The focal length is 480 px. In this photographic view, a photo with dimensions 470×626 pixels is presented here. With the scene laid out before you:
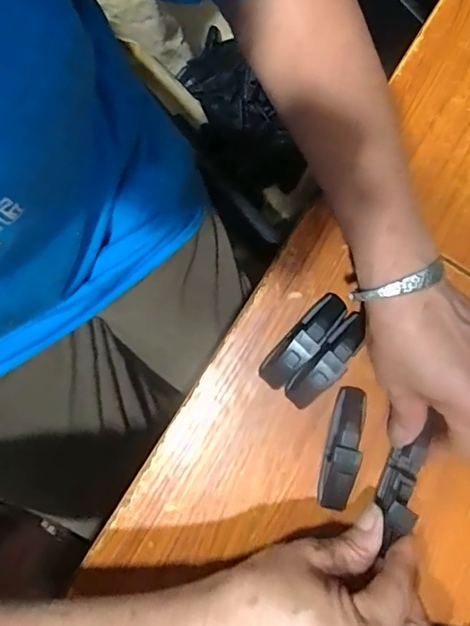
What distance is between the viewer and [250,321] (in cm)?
35.2

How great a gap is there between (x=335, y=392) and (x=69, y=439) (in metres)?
0.26

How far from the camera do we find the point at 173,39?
2.697ft

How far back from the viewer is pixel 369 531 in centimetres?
32.3

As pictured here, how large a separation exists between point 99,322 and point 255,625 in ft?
1.04

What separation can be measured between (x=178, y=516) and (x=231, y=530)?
3.6 centimetres

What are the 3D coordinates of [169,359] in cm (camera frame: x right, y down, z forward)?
(-6.1, 4.0, 49.7)

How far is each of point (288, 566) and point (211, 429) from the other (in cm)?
9.5

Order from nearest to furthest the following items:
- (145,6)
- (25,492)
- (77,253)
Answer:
(77,253) → (25,492) → (145,6)

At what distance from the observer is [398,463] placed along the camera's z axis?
0.34 meters

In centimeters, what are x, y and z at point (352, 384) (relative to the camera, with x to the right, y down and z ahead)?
(8.4, 4.7, 34.9)

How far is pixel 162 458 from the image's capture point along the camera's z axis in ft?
1.17

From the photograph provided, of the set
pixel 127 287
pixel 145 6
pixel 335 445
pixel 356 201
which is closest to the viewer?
pixel 356 201

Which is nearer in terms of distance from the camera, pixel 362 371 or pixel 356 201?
pixel 356 201

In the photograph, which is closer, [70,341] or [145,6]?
[70,341]

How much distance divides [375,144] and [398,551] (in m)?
0.24

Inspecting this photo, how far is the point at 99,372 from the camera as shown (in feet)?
1.68

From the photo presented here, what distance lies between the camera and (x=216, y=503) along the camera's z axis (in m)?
0.35

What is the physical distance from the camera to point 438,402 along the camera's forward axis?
0.923 feet

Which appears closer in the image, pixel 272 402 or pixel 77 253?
pixel 272 402

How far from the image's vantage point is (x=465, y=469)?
0.35 m

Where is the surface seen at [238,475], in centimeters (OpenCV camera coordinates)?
(0.5, 10.4, 35.3)

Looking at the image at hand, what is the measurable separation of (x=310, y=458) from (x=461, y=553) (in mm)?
120
